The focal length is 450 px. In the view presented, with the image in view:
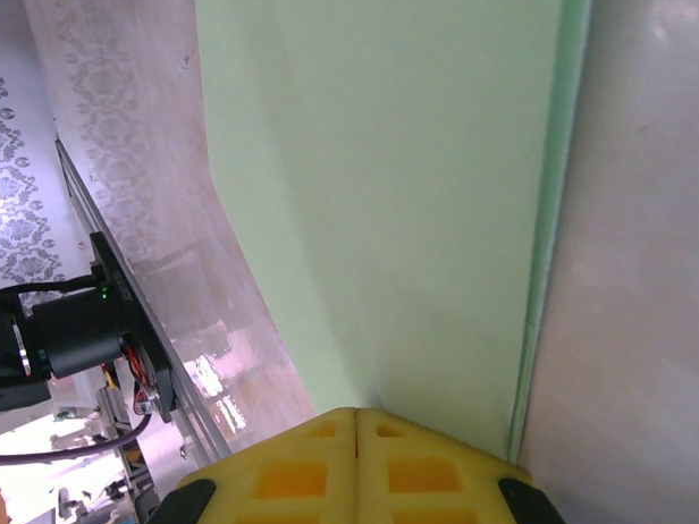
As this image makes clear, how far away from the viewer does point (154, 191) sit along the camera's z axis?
20.5cm

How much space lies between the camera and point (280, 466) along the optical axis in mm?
70

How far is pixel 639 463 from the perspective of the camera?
0.050m

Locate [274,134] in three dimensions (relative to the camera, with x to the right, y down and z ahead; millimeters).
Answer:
(-17, -28, 98)

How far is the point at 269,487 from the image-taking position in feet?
0.230

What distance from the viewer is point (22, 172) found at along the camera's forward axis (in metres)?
0.550

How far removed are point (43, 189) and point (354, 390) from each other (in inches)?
24.79

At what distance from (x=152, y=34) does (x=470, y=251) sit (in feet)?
0.468

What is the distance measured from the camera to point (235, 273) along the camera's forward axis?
14.4 cm

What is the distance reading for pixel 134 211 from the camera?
26.0 centimetres

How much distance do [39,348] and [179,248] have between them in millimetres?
215

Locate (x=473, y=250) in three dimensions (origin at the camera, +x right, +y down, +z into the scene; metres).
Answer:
(0.017, -0.002, 0.061)

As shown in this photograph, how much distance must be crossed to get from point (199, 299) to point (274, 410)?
0.216 ft

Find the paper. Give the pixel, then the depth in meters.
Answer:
[399,191], 0.070 meters

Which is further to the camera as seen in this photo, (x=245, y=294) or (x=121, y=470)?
(x=121, y=470)

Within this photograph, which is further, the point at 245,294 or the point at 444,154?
the point at 245,294

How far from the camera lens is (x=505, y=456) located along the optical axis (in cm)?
6.8

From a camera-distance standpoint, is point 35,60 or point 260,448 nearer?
point 260,448
